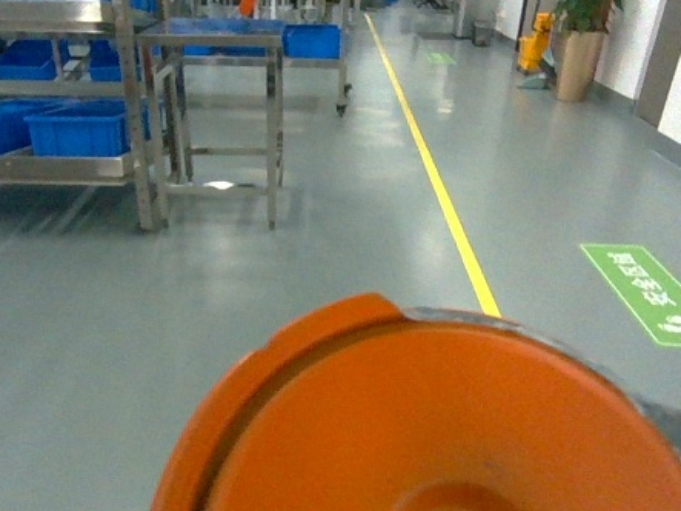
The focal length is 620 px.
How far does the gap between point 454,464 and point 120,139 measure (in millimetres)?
2531

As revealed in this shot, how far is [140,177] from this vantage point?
2.514 m

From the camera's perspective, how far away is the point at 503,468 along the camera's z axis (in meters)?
0.080

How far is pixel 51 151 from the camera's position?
7.726ft

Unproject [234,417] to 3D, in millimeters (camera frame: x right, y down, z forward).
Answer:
(-14, 22, 81)

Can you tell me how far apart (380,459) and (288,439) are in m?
0.013

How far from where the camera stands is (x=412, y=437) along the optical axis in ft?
0.268

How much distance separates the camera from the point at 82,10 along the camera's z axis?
210.4 cm

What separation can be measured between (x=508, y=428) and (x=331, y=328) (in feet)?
0.088

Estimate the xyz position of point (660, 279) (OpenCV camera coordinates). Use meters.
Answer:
(1.223, 0.098, 2.468)

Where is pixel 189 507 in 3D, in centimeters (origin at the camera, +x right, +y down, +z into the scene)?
(-1.9, 3.3, 7.6)

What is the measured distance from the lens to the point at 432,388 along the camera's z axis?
0.084m

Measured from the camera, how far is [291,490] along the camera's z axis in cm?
7.8

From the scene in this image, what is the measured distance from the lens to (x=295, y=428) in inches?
3.18

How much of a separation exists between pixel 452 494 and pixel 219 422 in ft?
0.106

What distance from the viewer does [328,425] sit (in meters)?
0.081
